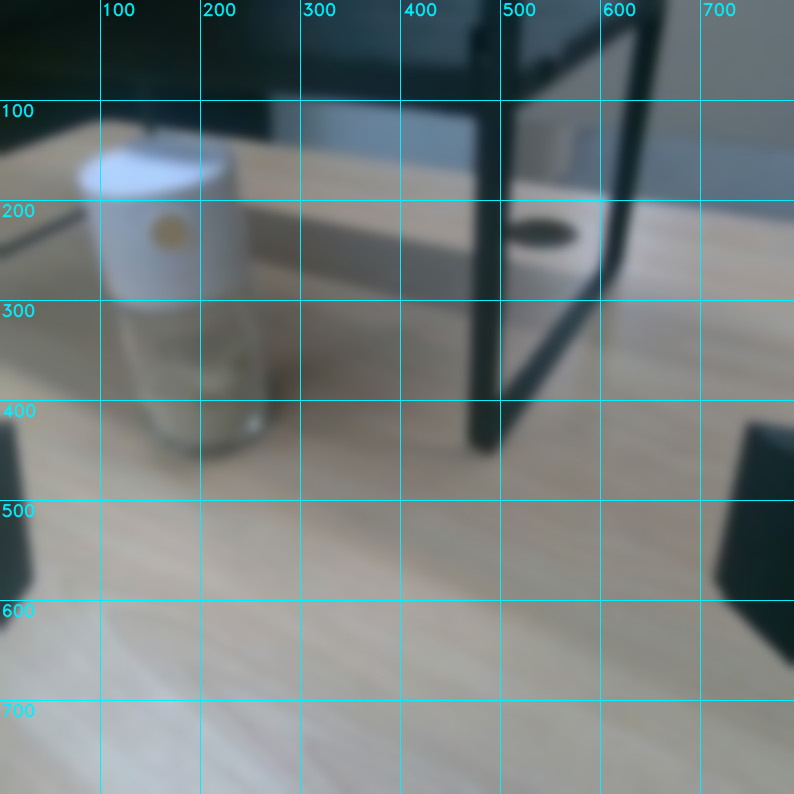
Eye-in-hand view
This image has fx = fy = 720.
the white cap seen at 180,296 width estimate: 68 mm
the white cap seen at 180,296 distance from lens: 342 mm
